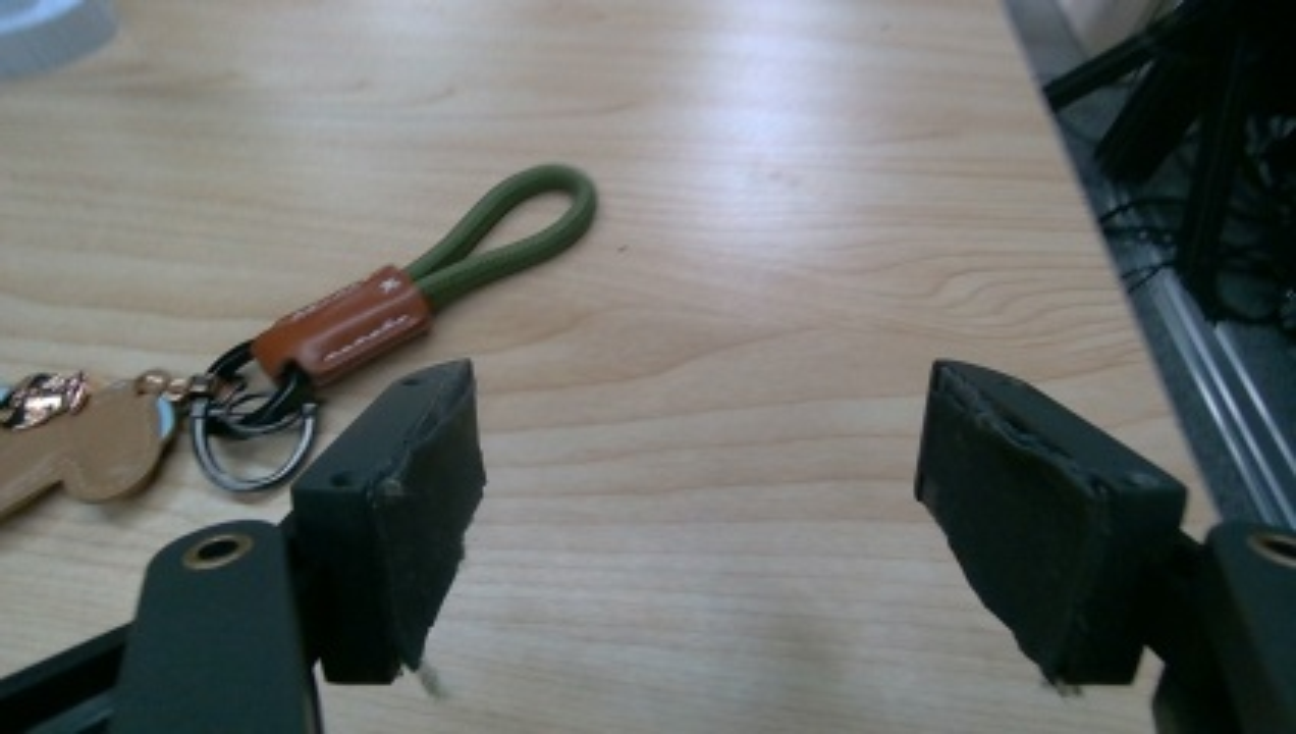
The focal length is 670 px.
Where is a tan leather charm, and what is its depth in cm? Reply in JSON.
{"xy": [374, 313], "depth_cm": 16.2}
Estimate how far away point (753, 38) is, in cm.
26.4
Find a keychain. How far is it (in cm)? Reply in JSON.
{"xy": [87, 435], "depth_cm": 14.9}
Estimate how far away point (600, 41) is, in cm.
26.1
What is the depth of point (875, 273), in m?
0.189
